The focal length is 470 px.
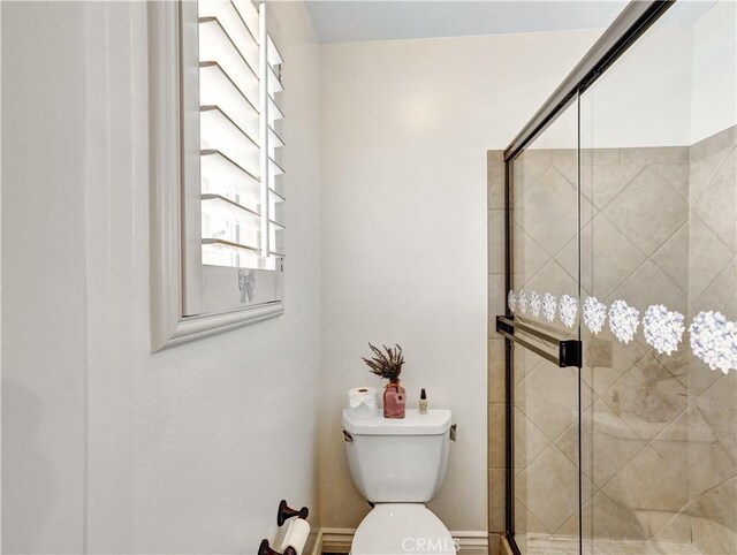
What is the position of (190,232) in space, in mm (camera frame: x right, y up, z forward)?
(-271, 69, 710)

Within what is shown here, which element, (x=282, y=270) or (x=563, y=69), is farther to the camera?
(x=563, y=69)

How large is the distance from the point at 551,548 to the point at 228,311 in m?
1.27

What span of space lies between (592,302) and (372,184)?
1158mm

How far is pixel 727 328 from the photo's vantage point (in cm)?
64

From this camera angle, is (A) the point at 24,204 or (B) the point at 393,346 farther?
(B) the point at 393,346

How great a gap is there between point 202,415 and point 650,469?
2.66 ft

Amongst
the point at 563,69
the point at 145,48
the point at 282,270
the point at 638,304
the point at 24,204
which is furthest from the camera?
the point at 563,69

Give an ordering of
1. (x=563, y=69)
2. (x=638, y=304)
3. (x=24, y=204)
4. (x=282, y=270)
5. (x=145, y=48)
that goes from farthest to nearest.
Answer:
(x=563, y=69), (x=282, y=270), (x=638, y=304), (x=145, y=48), (x=24, y=204)

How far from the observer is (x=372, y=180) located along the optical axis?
6.71ft

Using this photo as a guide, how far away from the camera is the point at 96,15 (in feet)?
1.68

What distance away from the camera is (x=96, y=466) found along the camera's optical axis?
1.65 feet

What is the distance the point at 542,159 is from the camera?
4.97 feet

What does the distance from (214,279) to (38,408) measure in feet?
1.20

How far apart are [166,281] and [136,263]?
0.05m

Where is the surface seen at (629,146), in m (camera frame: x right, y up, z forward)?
(0.52, 0.26, 0.93)

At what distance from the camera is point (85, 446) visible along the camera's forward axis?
49 centimetres

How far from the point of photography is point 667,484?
0.79 metres

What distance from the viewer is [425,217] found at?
2021 millimetres

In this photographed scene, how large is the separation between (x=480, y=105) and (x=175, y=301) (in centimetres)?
172

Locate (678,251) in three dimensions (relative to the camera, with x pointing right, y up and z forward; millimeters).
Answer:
(497, 41, 746)

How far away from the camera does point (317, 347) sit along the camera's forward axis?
1.97 m

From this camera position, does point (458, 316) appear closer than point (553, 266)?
No
